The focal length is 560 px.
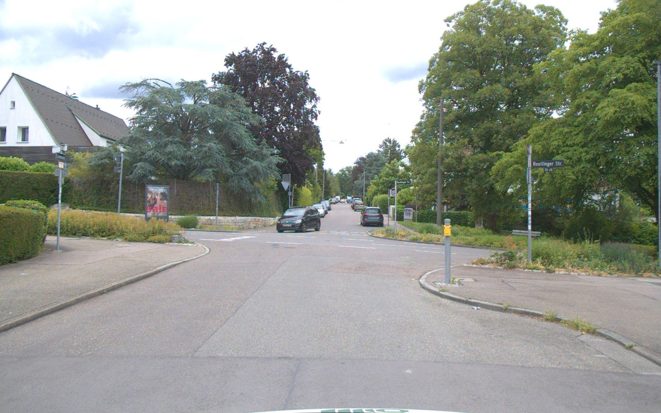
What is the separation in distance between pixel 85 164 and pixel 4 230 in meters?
27.6

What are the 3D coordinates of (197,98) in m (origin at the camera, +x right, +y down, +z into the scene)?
(-9.64, -6.95, 38.66)

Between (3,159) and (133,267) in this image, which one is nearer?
(133,267)

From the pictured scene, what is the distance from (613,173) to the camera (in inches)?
1028

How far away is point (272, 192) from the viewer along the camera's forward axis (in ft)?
166

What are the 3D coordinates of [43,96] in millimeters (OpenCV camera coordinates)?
(-26145, -9080, 49781)

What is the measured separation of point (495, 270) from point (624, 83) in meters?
19.6

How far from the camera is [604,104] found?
1026 inches

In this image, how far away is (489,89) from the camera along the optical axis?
37828 millimetres

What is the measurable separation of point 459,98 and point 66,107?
37.4 metres

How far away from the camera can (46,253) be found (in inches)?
606

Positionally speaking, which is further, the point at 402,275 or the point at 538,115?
the point at 538,115

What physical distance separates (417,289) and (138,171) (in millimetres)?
29827

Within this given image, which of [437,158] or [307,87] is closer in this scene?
[437,158]

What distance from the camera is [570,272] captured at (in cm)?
1447

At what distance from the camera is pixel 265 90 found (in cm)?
5873

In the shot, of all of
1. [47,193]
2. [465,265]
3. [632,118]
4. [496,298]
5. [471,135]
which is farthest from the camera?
[471,135]

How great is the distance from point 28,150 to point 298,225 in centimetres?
2272

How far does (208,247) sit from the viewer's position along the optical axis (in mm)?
19415

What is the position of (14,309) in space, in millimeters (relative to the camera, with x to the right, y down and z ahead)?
(-4501, 1426, 7788)

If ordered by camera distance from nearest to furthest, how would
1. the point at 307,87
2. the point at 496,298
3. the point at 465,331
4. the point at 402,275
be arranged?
the point at 465,331, the point at 496,298, the point at 402,275, the point at 307,87

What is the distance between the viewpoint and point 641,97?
25328 mm

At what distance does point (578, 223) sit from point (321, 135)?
33.4m
